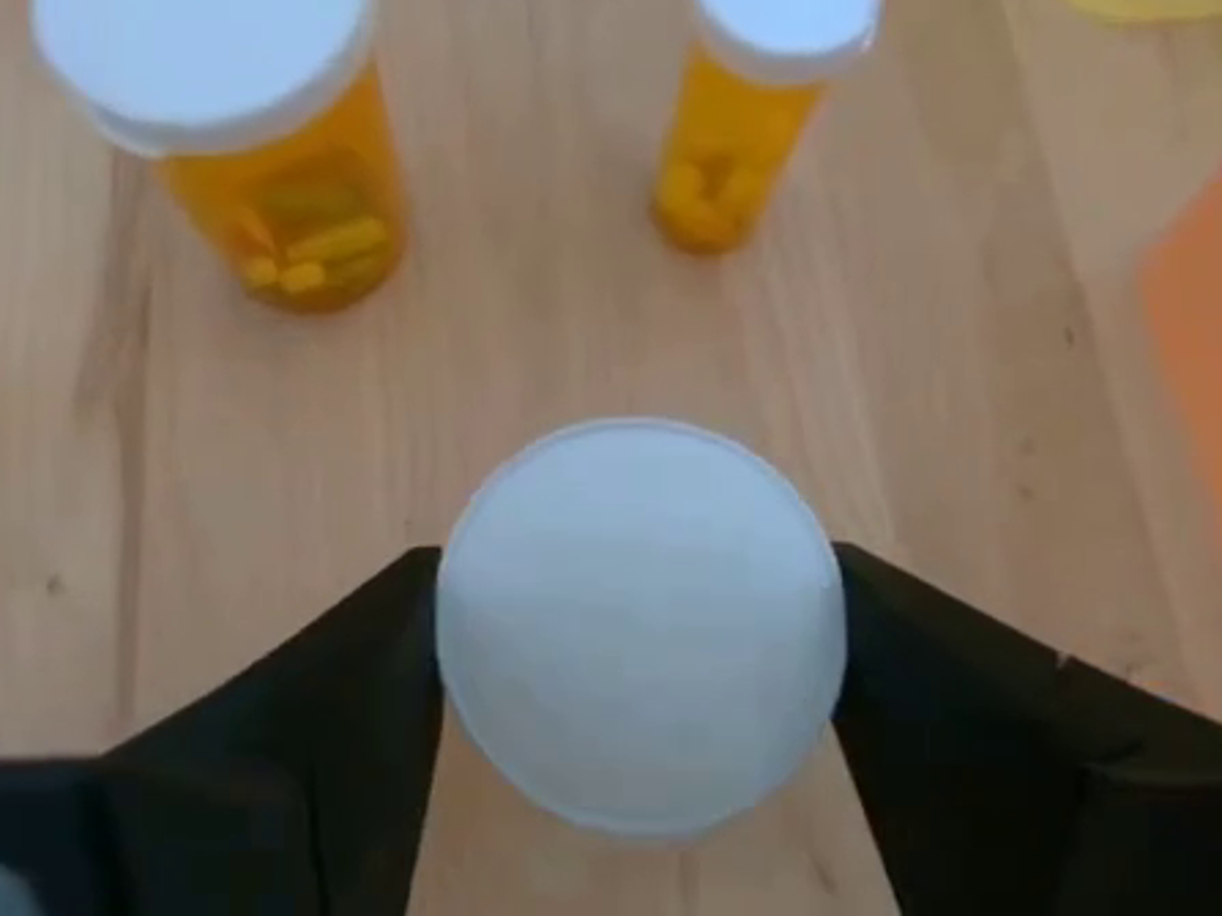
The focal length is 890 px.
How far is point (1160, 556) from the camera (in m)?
0.163
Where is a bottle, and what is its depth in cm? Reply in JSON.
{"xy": [198, 25], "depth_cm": 11.6}
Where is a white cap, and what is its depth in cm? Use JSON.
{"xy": [641, 602], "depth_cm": 9.5}
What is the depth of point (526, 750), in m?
0.091
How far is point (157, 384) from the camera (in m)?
0.171
